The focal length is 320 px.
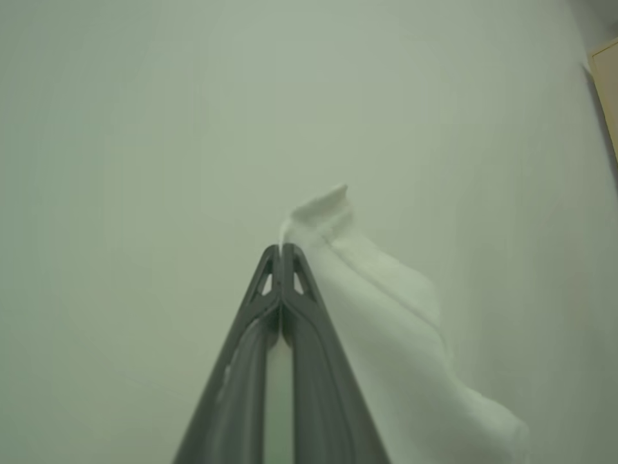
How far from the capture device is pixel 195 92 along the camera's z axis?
0.383 metres

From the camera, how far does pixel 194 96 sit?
0.380 metres

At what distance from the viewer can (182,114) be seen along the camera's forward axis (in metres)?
0.371

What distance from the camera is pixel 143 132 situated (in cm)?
35.1

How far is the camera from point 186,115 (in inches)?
14.63
